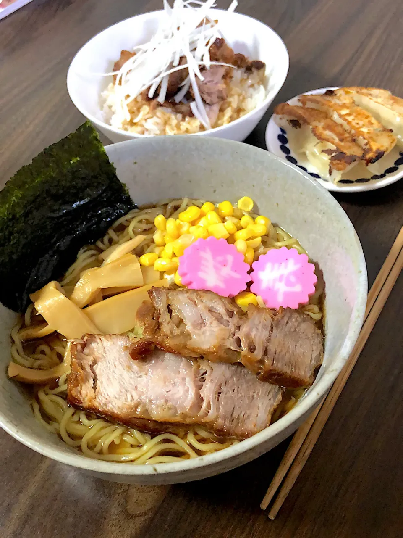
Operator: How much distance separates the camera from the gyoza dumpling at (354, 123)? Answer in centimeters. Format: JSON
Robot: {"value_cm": 35.5}
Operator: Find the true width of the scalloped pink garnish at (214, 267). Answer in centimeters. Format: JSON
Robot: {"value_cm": 3.9}
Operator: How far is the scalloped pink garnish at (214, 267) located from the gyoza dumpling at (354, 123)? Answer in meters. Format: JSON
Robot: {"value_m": 0.132}
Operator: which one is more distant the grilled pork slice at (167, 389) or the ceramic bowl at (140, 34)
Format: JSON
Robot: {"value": "ceramic bowl"}
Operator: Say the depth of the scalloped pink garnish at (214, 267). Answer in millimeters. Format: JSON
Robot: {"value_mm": 310}
